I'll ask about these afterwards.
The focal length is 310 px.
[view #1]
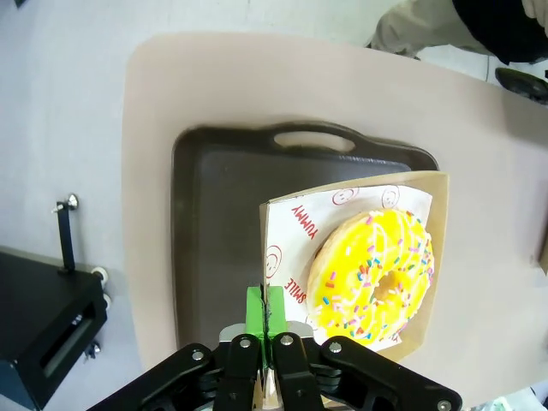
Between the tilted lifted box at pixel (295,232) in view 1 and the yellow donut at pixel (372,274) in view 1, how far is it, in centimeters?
~4.9 centimetres

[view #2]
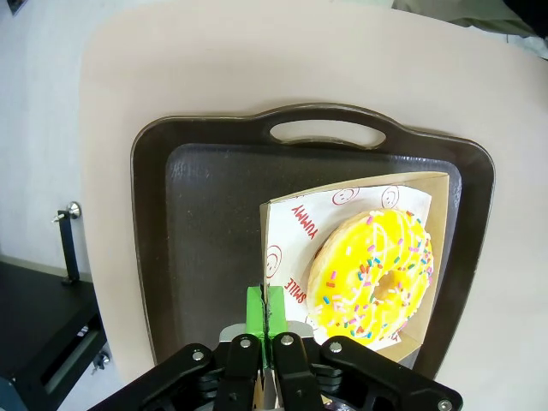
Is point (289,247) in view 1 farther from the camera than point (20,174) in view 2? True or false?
false

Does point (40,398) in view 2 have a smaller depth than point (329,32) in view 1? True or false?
true

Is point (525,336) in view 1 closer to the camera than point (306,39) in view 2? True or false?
false

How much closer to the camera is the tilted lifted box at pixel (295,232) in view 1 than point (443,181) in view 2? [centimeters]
2.5 centimetres

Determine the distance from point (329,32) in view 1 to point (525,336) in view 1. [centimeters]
~117.1 centimetres

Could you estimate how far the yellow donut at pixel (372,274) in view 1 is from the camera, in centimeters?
~16.2 centimetres

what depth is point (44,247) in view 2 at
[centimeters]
~118.6 centimetres

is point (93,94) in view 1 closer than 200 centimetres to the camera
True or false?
true

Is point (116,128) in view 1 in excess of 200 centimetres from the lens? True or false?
false

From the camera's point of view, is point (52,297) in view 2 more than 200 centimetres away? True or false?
false

